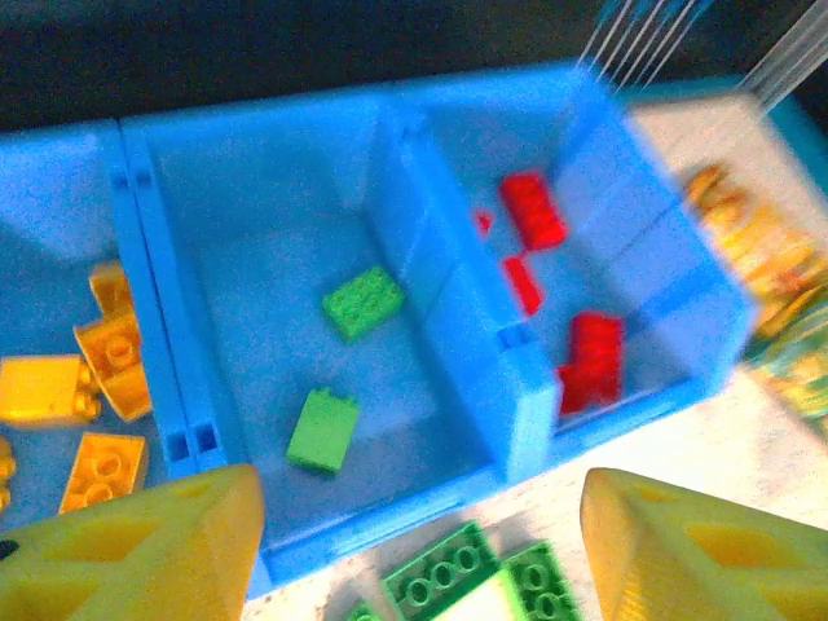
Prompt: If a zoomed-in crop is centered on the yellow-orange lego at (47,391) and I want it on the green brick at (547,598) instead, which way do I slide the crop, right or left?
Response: right

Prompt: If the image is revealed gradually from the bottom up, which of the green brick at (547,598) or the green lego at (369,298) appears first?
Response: the green brick

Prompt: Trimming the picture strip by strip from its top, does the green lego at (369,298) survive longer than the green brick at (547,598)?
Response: no

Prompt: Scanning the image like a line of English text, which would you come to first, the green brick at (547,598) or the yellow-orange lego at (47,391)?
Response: the yellow-orange lego

